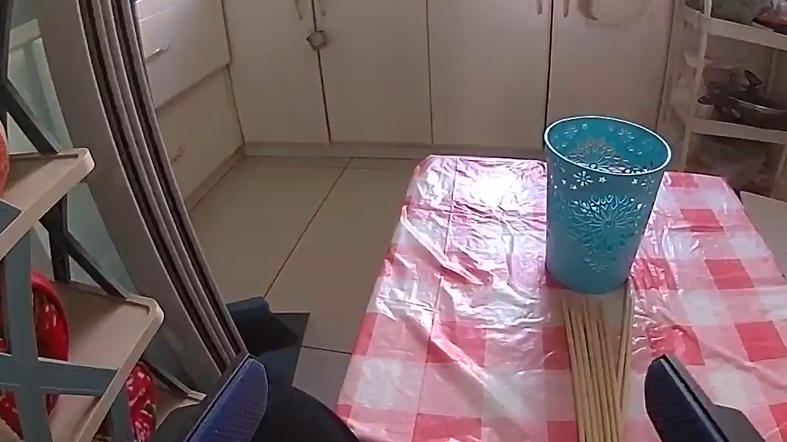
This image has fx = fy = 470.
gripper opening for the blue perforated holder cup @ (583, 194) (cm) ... 10.5
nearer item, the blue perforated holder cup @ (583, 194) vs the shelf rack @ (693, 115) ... blue perforated holder cup
